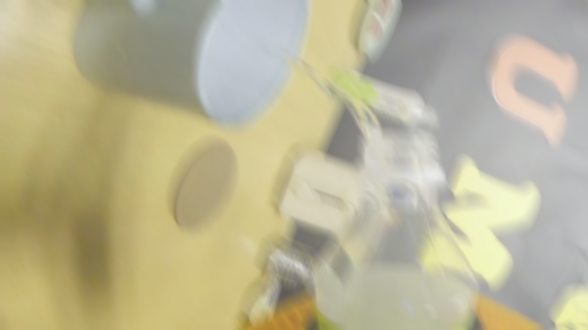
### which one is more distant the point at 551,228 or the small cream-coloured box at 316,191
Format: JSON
{"result": "point at 551,228"}

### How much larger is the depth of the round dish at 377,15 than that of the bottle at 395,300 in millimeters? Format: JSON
{"result_mm": 443}

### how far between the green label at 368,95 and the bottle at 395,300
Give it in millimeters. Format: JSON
{"result_mm": 495}

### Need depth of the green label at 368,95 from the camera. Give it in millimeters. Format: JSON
{"result_mm": 528}

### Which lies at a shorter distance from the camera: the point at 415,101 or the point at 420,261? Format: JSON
{"result": "point at 420,261"}

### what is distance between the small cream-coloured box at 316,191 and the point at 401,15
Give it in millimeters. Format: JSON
{"result_mm": 605}

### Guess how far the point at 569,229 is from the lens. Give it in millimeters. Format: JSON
{"result_mm": 633}

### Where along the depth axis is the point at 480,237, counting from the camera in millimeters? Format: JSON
{"result_mm": 710}

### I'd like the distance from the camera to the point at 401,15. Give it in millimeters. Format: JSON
{"result_mm": 713}

